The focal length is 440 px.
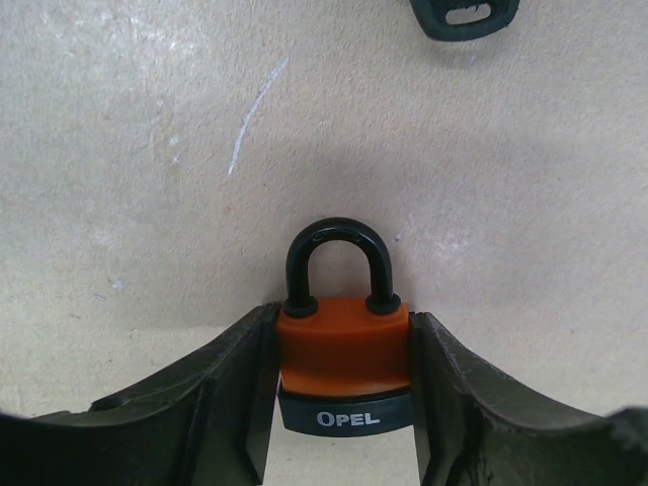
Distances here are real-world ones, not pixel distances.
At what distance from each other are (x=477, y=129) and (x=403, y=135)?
23 millimetres

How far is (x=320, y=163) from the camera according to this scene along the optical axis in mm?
132

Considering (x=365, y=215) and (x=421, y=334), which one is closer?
(x=421, y=334)

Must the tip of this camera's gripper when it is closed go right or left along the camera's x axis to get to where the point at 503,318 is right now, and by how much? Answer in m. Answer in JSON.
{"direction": "right", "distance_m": 0.061}

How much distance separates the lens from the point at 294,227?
5.53 inches

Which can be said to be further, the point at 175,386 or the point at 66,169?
the point at 66,169

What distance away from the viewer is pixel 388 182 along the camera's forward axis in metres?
0.135

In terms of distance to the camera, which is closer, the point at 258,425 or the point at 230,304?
the point at 258,425

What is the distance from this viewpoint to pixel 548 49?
12.0 cm

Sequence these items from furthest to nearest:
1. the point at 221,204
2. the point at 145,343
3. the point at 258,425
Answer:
the point at 145,343
the point at 221,204
the point at 258,425

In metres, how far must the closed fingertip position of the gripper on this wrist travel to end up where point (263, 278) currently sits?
0.031

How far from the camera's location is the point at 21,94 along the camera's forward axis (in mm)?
122

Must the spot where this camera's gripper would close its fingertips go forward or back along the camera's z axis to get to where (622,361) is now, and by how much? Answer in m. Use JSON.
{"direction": "forward", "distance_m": 0.024}

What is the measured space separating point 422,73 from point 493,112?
25mm

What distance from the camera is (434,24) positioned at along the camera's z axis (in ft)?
0.326

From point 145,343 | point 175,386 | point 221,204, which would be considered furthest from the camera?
point 145,343

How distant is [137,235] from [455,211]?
101mm

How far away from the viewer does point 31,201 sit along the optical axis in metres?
0.135

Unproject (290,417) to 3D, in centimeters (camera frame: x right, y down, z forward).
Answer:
(-1.1, 5.7, 14.4)

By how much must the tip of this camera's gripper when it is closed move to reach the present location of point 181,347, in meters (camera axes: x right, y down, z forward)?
(-0.057, 0.011, 0.011)

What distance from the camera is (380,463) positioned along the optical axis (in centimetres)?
19.0

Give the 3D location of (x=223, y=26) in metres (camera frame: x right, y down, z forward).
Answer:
(-0.026, -0.056, 0.116)

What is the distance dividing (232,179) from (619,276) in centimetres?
14.4

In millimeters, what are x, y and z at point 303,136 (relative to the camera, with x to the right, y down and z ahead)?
(-6, -31, 128)

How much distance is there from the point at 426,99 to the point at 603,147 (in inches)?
2.45

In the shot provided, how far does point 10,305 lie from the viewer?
0.488ft
